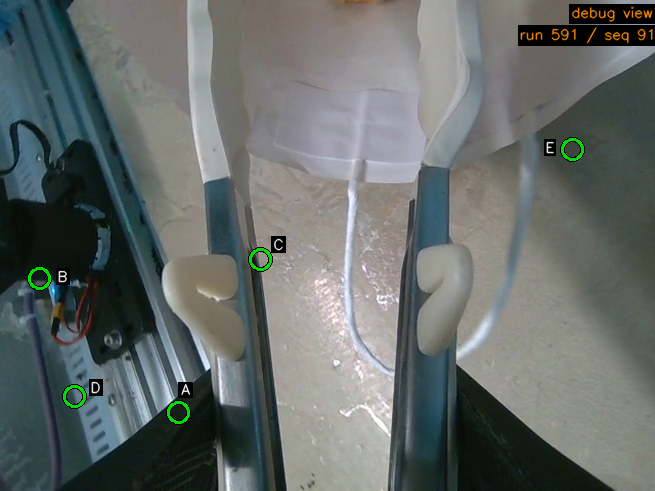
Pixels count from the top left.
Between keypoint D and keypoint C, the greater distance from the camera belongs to keypoint D.
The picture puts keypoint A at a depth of 7.1 cm.
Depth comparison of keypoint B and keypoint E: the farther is keypoint B.
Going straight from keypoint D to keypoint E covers 41.6 cm.
